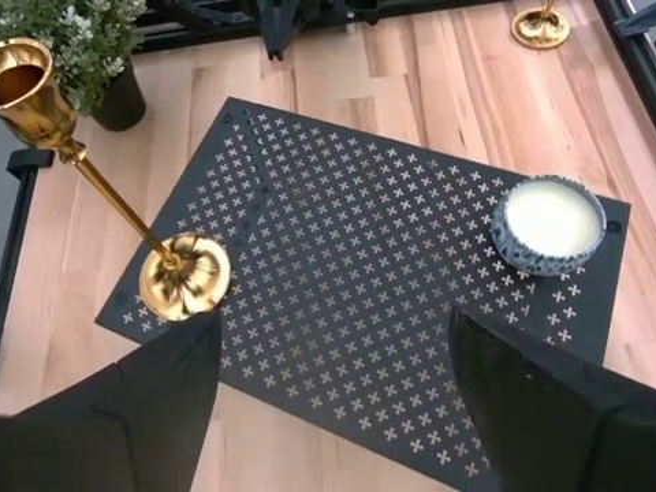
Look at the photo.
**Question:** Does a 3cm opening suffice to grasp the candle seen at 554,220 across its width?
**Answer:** nope

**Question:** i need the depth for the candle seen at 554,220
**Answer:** ~27cm

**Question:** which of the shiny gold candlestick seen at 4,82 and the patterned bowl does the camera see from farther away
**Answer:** the patterned bowl

